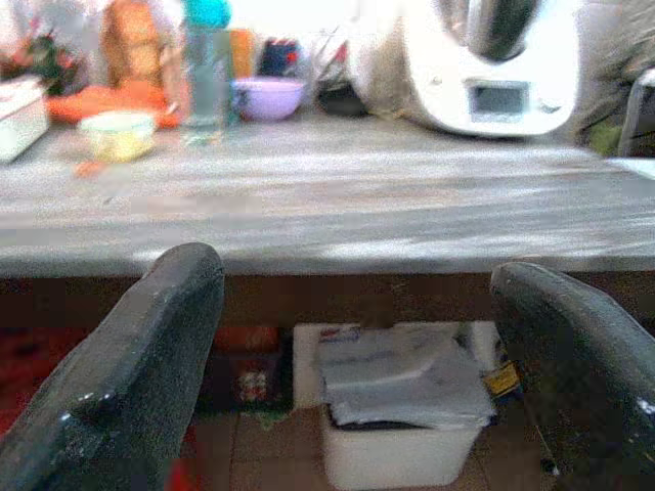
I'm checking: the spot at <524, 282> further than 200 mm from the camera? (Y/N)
N.
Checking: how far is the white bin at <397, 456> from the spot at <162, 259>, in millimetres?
About 856 mm.
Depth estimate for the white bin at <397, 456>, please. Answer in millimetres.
About 818 mm.
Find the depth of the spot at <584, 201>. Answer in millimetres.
About 444 mm.
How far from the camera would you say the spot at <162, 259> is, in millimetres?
About 88 mm.
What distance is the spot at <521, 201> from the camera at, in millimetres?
About 435 mm.
